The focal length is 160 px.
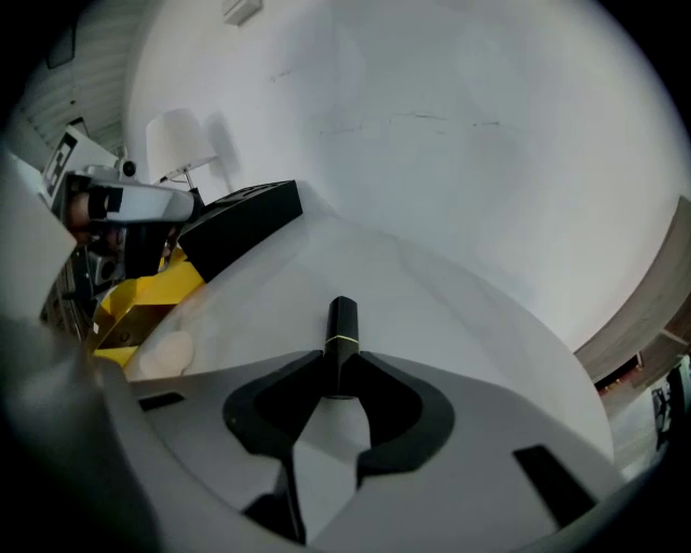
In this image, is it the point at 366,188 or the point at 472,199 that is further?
the point at 366,188

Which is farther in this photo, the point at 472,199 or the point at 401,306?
the point at 472,199

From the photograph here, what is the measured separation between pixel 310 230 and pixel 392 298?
0.658 feet

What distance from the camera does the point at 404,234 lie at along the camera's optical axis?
31.5 centimetres

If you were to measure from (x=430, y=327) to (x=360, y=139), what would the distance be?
0.303 meters

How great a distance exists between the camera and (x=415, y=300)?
0.161 meters

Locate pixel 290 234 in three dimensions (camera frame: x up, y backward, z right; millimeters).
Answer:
(67, -285, -95)

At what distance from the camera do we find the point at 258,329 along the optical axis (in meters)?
0.149

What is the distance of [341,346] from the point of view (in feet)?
0.346

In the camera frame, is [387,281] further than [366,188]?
No

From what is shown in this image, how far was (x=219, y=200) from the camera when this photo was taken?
0.331m

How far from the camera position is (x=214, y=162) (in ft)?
1.333

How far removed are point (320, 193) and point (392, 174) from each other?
0.161 m

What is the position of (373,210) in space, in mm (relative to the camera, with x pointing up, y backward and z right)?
(124, -312, 62)

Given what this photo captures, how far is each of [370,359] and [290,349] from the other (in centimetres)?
7.8

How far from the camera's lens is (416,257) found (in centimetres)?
21.5

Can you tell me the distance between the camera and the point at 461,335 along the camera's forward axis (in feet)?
0.408

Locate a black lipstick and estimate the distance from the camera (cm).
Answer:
(342, 331), 11.2 cm
